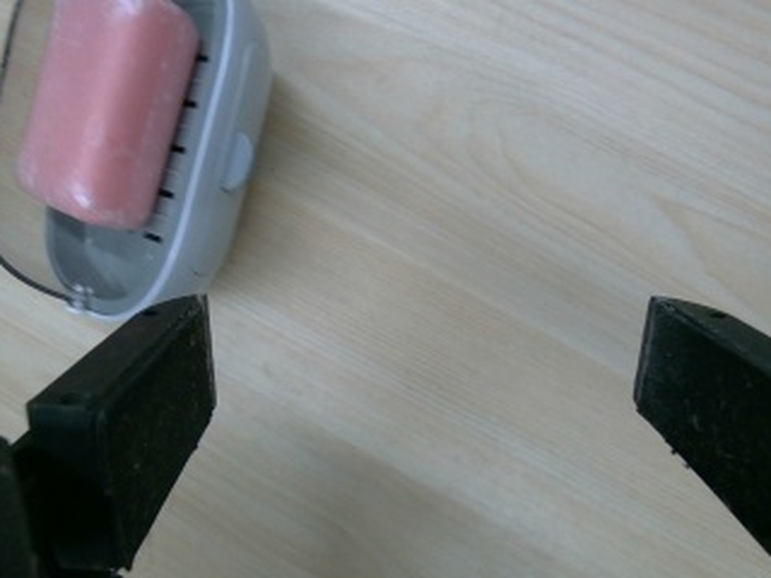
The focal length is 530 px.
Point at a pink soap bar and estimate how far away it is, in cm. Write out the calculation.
Pixel: (124, 42)
Edge pixels: (37, 89), (175, 122)
Apparent size = sqrt((175 - 37)^2 + (122 - 89)^2) = 142 px
Real size: about 4.7 cm
Depth = focal length * real size / apparent size = 530 * 4.7 / 142 = 17.5 cm
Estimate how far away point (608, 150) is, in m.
0.21
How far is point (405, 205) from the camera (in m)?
0.22
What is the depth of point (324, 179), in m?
0.22
